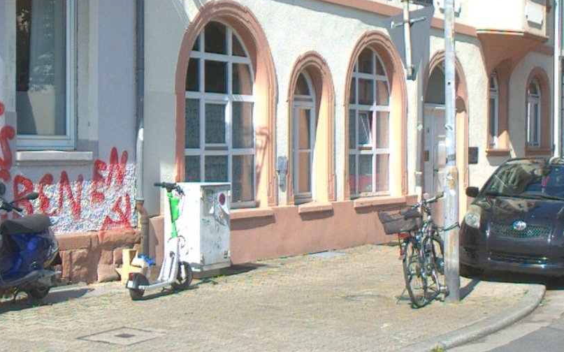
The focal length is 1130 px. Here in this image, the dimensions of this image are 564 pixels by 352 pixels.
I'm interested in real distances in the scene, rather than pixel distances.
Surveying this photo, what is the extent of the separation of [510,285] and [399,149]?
7022 mm

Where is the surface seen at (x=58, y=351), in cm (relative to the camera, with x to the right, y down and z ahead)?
(-176, 132, 877)

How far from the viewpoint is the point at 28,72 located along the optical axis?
47.4 feet

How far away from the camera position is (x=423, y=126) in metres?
21.0

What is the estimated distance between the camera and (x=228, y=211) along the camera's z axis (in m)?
14.0

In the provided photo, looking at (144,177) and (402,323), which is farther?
(144,177)

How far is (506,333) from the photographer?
10622 mm

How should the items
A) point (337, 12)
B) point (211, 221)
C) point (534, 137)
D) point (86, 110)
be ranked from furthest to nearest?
1. point (534, 137)
2. point (337, 12)
3. point (211, 221)
4. point (86, 110)

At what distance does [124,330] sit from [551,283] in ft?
21.7

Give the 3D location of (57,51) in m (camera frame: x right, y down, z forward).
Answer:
(-2.62, -1.39, 13.02)

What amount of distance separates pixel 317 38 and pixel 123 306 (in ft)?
24.5

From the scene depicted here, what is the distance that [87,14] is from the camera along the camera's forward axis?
1286 centimetres

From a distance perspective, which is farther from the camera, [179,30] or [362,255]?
[362,255]

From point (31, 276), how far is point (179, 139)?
3.81m

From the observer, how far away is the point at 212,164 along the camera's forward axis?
1554 centimetres

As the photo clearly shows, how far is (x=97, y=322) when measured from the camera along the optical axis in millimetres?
10163

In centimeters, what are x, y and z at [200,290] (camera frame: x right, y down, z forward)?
(-90, 122, 1256)

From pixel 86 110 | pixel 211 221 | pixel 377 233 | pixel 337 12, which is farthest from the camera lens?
pixel 377 233

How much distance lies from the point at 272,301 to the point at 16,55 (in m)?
3.64

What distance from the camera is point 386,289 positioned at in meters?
13.2

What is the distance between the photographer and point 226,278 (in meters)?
13.9

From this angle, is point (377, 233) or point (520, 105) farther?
point (520, 105)

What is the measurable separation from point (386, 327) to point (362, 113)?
9927mm
